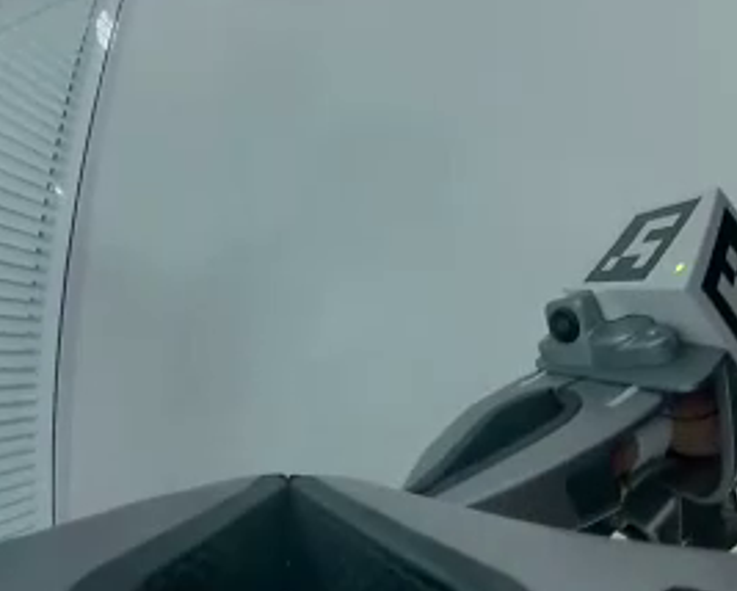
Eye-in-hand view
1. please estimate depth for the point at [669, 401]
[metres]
0.152 metres.
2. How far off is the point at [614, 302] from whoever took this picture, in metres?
0.188 metres.
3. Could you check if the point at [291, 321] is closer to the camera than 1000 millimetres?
Yes.
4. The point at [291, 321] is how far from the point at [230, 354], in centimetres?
10.6 centimetres.
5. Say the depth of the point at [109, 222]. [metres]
0.629 metres.
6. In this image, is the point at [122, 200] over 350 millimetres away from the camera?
Yes.
